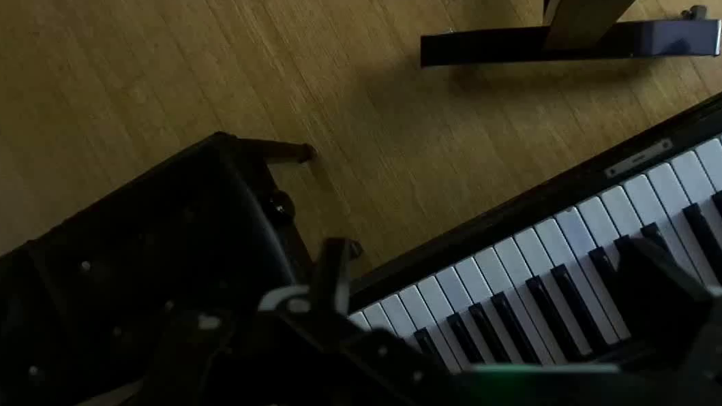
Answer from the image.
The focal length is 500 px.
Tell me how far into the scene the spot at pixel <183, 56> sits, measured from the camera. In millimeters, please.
Around 1505 millimeters
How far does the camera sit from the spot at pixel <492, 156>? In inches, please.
Around 48.9 inches
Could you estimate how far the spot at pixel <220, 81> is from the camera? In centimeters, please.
Around 147.1 centimeters
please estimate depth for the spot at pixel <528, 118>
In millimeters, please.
Around 1211 millimeters
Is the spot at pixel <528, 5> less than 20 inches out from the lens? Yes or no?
No
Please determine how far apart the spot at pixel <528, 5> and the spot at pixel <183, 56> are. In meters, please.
Around 0.977 meters
